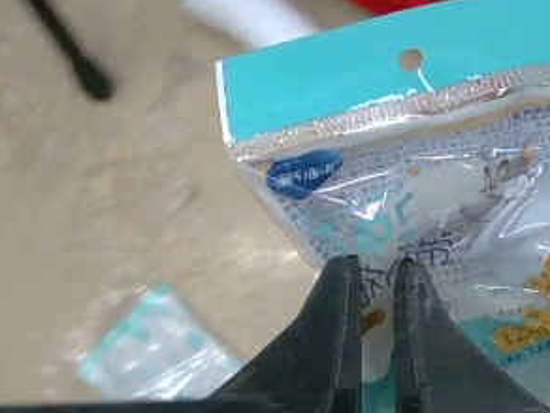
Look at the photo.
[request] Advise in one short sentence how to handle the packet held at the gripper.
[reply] Grip it gently so the thin packaging doesn't tear or crush what's inside.
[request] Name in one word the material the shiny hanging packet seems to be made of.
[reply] Plastic
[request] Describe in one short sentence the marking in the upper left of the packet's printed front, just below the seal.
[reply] There is a dark blue logo with pale lettering on it.
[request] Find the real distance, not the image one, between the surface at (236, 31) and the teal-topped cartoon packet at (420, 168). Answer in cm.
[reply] 27.7 cm.
